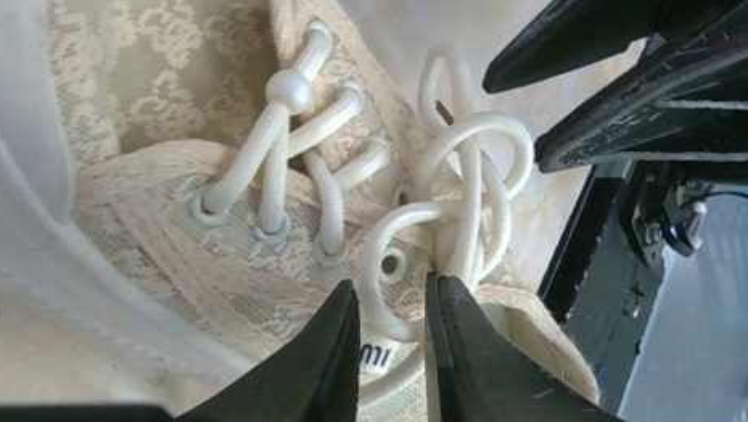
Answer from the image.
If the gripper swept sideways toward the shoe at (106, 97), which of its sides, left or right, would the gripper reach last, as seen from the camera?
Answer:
left
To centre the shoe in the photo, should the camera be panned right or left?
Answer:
left
